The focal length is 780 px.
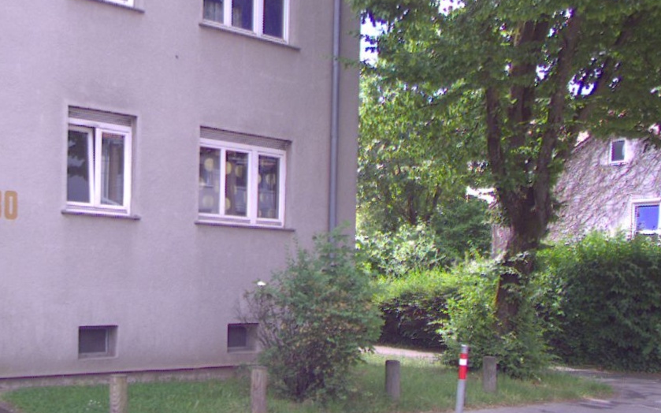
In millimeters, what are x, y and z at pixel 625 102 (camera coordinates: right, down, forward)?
(5021, -1679, 15499)

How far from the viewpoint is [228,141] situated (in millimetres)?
11138

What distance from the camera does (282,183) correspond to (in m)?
11.9

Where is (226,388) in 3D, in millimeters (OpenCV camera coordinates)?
(-1144, 1947, 8604)

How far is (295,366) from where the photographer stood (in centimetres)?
909

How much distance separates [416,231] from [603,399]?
3037cm

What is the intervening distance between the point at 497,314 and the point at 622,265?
4.44 m

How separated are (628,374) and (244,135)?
25.5 feet

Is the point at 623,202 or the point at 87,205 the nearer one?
the point at 87,205

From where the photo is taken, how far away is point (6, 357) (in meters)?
8.44

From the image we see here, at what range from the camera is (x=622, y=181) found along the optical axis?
36238 mm

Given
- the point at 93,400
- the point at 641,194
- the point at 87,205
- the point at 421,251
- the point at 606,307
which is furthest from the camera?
the point at 421,251

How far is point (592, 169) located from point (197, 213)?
2957cm

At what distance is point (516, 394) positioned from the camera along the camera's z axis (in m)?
10.4

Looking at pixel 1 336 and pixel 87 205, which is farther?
pixel 87 205

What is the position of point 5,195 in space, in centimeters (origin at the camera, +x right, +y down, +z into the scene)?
(-372, -17, 854)

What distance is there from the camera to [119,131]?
10.6 metres

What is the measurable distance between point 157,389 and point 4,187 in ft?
9.69

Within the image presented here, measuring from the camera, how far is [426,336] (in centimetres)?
1860

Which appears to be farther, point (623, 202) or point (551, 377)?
point (623, 202)

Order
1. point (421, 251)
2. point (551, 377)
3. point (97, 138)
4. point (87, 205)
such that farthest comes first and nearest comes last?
point (421, 251) → point (551, 377) → point (97, 138) → point (87, 205)

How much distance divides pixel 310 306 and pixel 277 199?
3.57m

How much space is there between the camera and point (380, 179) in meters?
45.8
